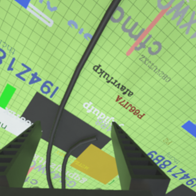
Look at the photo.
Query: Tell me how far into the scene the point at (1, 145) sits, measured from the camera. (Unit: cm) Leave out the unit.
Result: 19.6
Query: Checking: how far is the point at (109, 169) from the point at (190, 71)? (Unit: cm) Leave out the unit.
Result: 16.8
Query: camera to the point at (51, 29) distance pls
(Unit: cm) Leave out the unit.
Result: 13.9
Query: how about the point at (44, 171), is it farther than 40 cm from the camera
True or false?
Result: False
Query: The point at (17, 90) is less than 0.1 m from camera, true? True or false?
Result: False
